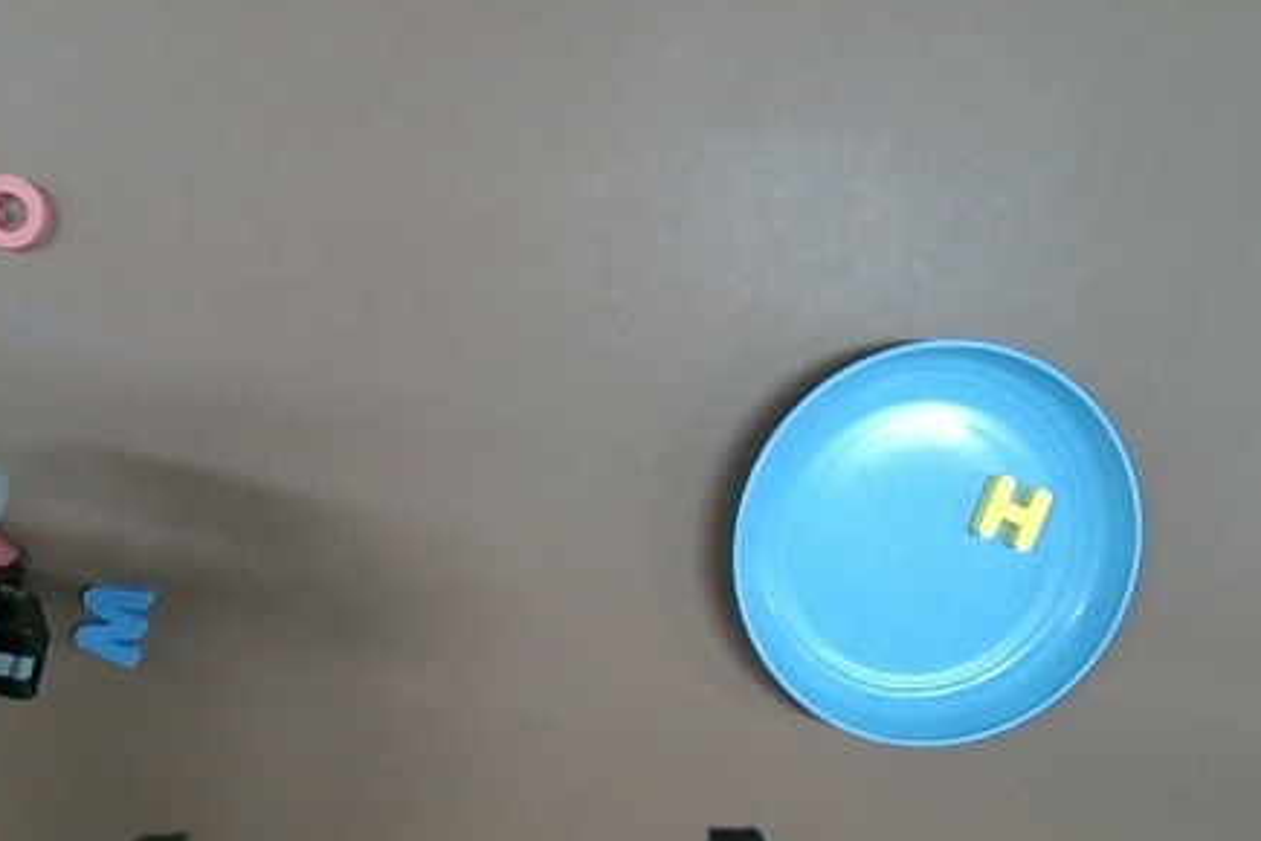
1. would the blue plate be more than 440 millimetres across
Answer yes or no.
no
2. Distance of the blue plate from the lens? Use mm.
about 551 millimetres
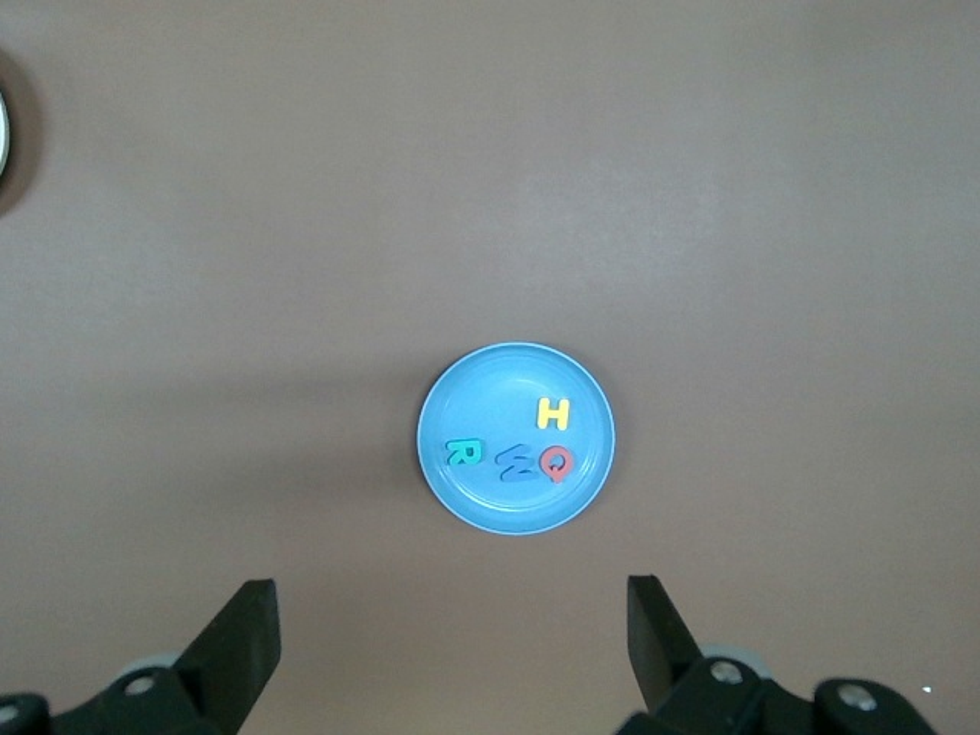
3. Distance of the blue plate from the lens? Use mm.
about 607 millimetres
